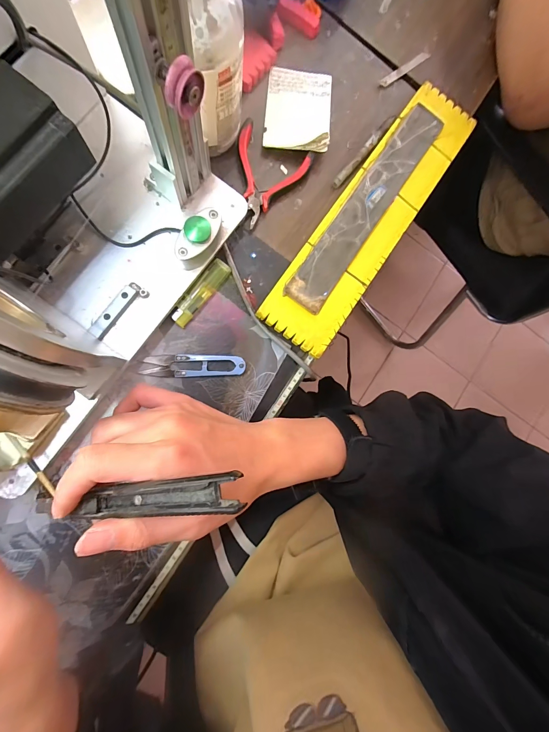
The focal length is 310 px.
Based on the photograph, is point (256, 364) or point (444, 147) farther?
point (444, 147)

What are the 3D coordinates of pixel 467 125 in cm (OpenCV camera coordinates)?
(22.7, -28.3, 36.8)

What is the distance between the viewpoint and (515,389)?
1.12 metres

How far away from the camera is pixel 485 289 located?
65.0cm

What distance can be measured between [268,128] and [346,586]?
493 mm

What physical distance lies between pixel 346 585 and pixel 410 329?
952 millimetres

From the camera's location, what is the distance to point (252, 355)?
329mm

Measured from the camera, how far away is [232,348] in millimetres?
327

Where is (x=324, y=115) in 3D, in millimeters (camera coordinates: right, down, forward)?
(56, -279, 349)

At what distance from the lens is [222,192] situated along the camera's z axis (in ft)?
1.03

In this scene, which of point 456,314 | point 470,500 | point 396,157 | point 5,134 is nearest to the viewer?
point 5,134

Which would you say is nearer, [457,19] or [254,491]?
[254,491]

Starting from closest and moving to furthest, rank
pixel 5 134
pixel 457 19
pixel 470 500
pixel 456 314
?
pixel 5 134 < pixel 470 500 < pixel 457 19 < pixel 456 314

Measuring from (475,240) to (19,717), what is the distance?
0.81 meters

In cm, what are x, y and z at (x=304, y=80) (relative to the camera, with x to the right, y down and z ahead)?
(3.4, -32.1, 35.3)

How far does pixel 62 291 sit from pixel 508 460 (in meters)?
0.41

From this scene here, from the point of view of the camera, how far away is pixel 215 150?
1.060 ft

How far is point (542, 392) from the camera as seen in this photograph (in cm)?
108.9

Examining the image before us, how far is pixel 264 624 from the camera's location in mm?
289

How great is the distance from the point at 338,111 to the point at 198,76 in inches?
9.79

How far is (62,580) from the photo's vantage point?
287 millimetres

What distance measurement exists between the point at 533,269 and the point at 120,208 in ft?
2.29

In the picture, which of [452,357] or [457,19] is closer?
[457,19]
